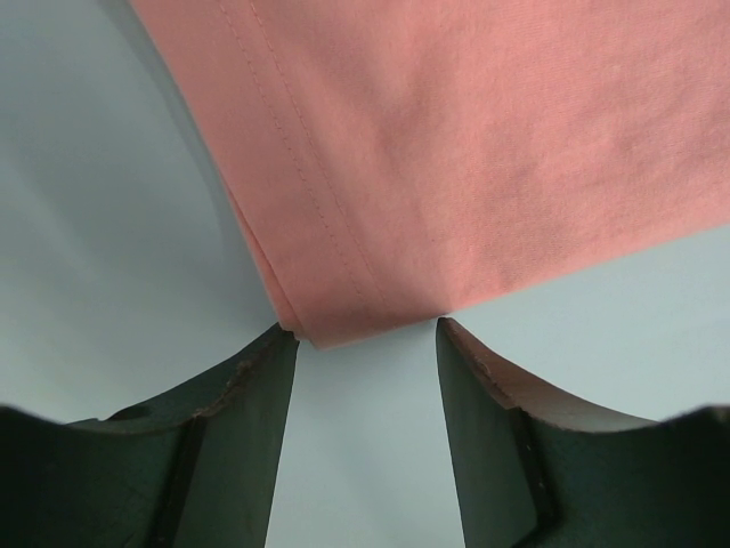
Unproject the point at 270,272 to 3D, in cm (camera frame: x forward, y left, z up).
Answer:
(13.8, 2.9, 0.0)

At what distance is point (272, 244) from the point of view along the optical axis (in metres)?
0.134

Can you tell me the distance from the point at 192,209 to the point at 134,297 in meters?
0.038

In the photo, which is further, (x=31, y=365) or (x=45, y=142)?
(x=31, y=365)

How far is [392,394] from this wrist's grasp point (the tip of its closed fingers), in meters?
0.038

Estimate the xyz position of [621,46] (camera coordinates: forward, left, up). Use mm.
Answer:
(117, -70, 60)

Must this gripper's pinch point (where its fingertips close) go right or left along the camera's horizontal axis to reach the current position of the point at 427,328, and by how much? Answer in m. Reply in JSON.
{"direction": "right", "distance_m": 0.025}

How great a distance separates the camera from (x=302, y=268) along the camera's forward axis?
138mm

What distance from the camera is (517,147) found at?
12.5 cm

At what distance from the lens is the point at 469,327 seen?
157 millimetres

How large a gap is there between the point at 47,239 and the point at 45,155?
26mm

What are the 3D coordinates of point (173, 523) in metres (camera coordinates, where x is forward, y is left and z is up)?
(0.063, 0.027, -0.037)

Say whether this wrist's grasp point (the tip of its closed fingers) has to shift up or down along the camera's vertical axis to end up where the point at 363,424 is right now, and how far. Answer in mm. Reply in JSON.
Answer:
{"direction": "down", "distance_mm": 43}

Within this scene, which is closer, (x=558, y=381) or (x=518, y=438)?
(x=518, y=438)

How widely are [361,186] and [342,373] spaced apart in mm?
72

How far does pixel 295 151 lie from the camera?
0.123 m

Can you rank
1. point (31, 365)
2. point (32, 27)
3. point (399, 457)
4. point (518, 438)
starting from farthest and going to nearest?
point (399, 457) → point (31, 365) → point (32, 27) → point (518, 438)

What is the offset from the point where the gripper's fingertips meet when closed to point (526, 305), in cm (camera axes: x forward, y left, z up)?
(0.5, -6.0, 0.6)

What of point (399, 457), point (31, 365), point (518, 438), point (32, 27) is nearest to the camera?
point (518, 438)

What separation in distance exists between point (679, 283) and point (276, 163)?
5.72 inches

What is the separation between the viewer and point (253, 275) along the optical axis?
0.468 feet

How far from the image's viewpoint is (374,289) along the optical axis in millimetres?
142

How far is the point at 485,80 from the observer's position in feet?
0.385

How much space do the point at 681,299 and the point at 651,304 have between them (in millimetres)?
11

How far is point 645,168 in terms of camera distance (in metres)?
0.128

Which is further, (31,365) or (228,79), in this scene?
(31,365)

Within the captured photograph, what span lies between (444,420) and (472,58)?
132 millimetres
